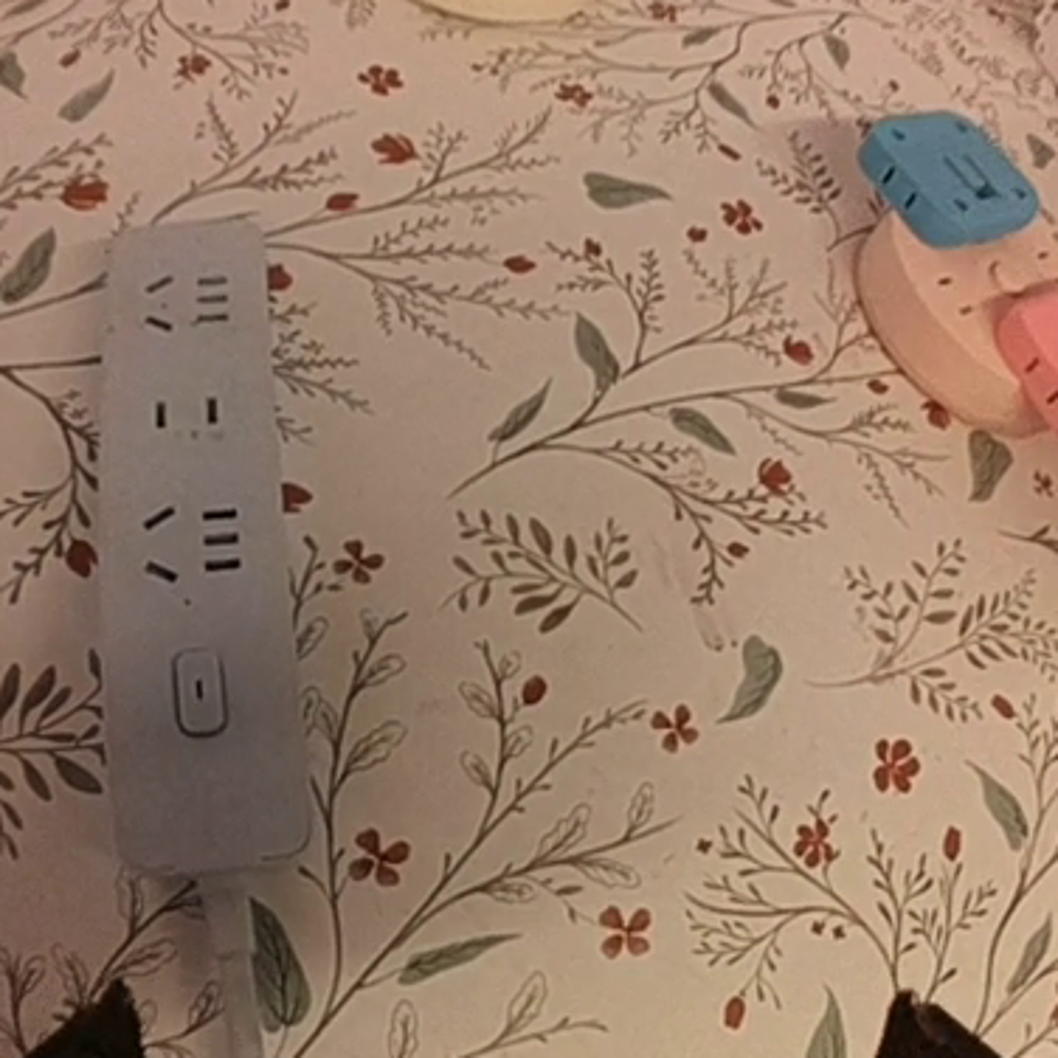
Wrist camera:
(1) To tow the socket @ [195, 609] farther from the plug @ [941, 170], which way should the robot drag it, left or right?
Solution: left
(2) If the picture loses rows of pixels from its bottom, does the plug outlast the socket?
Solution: yes
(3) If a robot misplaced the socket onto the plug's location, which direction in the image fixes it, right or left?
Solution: left
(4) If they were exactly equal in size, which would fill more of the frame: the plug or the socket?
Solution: the socket
